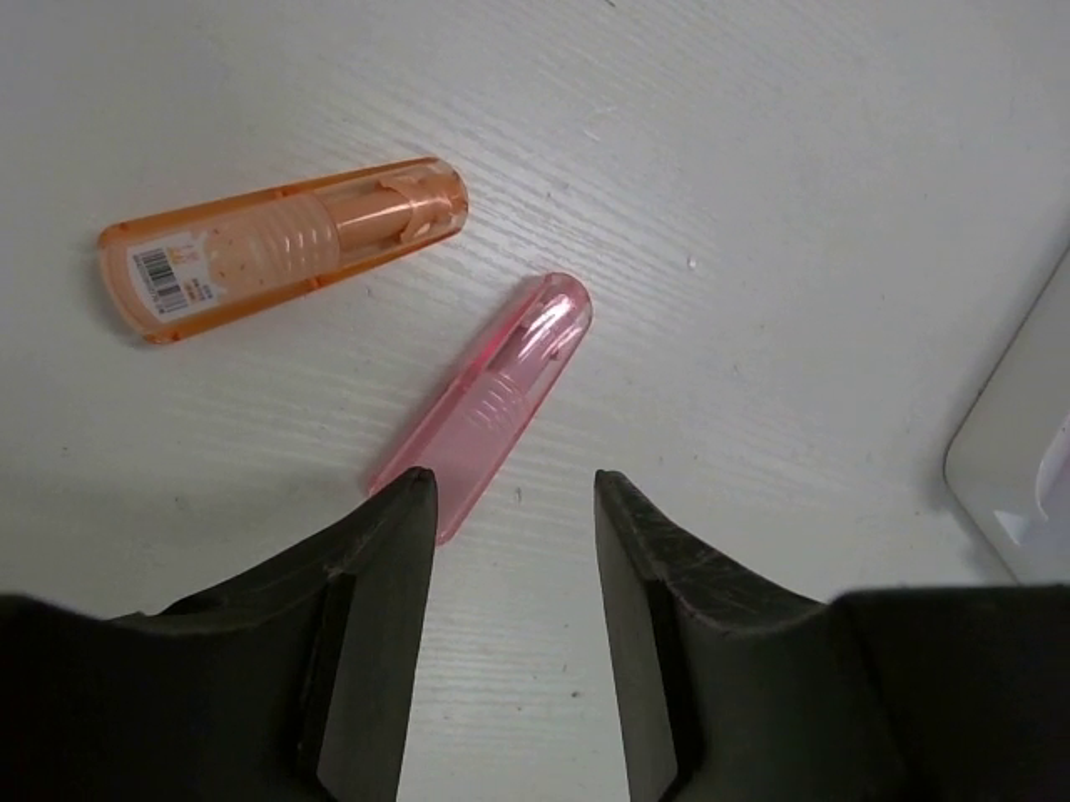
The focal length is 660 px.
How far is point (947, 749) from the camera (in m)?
0.029
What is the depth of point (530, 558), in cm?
20.3
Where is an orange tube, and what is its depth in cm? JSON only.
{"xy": [188, 271], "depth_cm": 14.2}
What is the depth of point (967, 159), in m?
0.270
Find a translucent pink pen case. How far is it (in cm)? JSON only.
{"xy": [470, 430], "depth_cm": 18.2}
